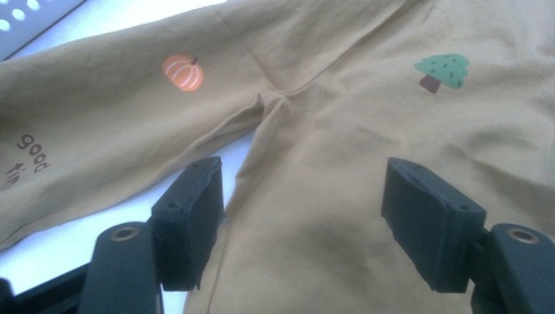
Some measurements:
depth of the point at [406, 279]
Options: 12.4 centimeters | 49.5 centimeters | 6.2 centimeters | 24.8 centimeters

12.4 centimeters

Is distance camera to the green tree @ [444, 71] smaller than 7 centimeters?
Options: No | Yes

No

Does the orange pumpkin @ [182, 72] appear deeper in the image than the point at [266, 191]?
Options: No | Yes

Yes

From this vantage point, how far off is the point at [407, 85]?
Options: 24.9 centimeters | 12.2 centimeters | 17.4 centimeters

17.4 centimeters

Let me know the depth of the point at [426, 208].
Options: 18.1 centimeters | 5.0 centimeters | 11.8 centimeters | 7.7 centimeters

7.7 centimeters

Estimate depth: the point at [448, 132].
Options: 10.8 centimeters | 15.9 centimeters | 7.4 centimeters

15.9 centimeters

